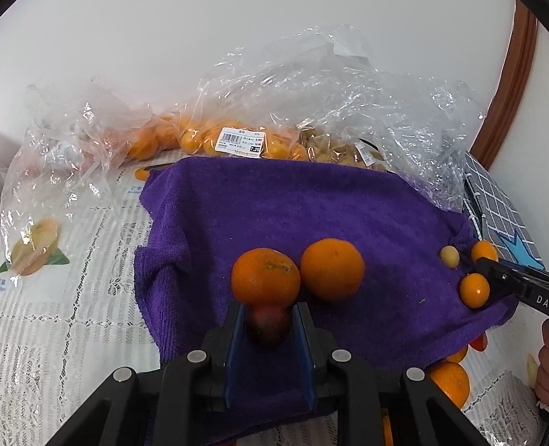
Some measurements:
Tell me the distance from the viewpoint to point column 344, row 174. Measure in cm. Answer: 26.4 cm.
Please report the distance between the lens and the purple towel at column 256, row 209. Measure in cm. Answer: 22.4 cm.
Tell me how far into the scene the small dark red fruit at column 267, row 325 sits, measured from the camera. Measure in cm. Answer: 11.8 cm.
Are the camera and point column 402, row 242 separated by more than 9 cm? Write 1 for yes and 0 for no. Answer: 1
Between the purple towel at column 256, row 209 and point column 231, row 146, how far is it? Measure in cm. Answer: 11.2 cm.
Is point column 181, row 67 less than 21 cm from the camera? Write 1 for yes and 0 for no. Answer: 0
